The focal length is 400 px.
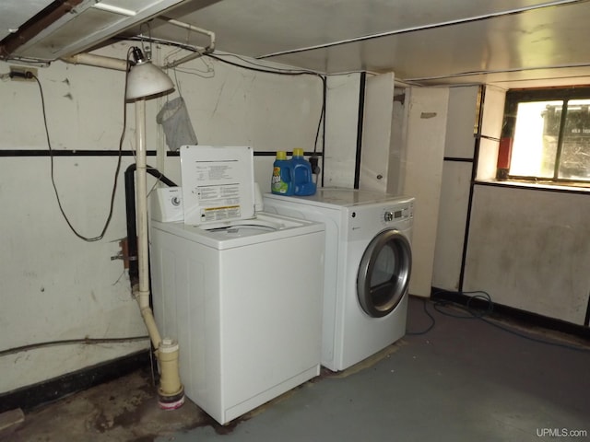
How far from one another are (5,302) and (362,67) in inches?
95.5

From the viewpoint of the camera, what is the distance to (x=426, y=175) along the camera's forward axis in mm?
3301

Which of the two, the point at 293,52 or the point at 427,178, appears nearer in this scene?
the point at 293,52

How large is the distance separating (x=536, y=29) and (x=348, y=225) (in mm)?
1213

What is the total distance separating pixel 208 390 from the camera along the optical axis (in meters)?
1.86

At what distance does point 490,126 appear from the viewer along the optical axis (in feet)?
10.7

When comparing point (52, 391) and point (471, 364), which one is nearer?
point (52, 391)

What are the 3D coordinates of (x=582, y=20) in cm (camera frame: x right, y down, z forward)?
(116, -81, 161)

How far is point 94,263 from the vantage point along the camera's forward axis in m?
2.04

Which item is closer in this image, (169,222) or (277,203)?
(169,222)

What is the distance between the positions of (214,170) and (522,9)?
5.08 ft

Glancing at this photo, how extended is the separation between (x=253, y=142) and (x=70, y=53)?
1.21 metres

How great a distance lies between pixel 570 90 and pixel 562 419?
238 cm

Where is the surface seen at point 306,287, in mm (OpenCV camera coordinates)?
(59, 344, 2053)

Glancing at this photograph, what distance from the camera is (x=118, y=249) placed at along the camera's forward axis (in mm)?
2113

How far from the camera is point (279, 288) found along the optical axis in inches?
75.4

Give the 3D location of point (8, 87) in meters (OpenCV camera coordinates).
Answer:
(-1.22, -0.57, 1.70)

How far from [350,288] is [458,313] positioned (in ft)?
4.83

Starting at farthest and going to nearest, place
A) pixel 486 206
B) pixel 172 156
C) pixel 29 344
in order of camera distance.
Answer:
pixel 486 206, pixel 172 156, pixel 29 344

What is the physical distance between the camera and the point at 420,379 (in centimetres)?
227

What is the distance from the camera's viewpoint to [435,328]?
293cm

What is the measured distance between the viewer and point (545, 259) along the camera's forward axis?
2.93 metres

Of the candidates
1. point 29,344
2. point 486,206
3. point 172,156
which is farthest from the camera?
point 486,206
